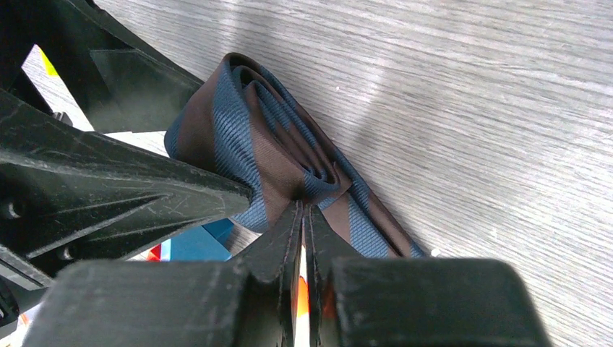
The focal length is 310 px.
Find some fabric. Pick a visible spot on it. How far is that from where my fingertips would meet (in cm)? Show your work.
Where the fingertips would meet: at (301, 210), depth: about 14.9 cm
Fabric: at (243, 133), depth: about 13.0 cm
Forward = object depth - fingertip depth = 13.0 - 14.9 = -1.9 cm
Right of the fingertips: about -2.4 cm
Down from the fingertips: about -3.4 cm
Straight-line distance = sqrt(forward^2 + right^2 + down^2) = sqrt((-1.9)^2 + (-2.4)^2 + (-3.4)^2) = 4.6 cm
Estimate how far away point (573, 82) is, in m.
0.112
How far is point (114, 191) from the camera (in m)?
0.109
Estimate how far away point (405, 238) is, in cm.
15.6
